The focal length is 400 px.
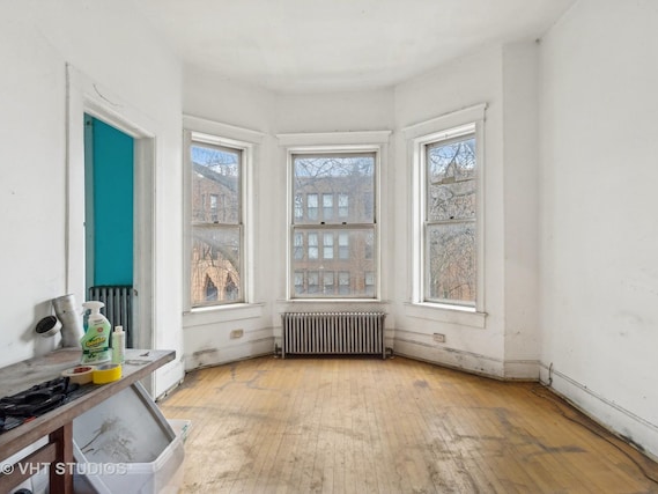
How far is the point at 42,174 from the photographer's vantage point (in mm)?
2055

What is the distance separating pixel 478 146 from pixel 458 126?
32cm

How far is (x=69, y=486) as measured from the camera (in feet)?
4.88

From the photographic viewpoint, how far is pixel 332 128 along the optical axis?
4738mm

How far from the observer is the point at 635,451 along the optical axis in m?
2.45

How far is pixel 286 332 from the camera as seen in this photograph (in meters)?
4.63

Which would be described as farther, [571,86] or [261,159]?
[261,159]

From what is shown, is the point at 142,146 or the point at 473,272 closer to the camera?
the point at 142,146

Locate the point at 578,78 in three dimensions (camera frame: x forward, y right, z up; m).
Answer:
(3.11, 1.95, 1.32)

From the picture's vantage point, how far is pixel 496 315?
3.80 meters

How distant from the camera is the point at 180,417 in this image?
10.0 feet

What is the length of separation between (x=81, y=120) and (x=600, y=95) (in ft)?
11.4

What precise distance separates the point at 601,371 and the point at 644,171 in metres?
1.41

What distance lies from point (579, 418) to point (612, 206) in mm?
1554

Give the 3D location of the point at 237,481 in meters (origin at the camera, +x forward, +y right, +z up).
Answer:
(2.18, -0.50, -1.28)

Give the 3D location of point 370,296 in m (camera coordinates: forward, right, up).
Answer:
(4.84, 0.50, -0.60)

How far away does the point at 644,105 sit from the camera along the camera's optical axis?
2461 mm

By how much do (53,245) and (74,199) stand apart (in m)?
0.30

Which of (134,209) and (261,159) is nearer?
(134,209)

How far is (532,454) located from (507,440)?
193mm

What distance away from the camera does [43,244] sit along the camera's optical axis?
2.07 metres

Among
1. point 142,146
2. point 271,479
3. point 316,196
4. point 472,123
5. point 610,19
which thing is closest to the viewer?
point 271,479

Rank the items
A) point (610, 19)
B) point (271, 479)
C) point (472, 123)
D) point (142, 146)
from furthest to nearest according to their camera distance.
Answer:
point (472, 123) > point (142, 146) > point (610, 19) > point (271, 479)
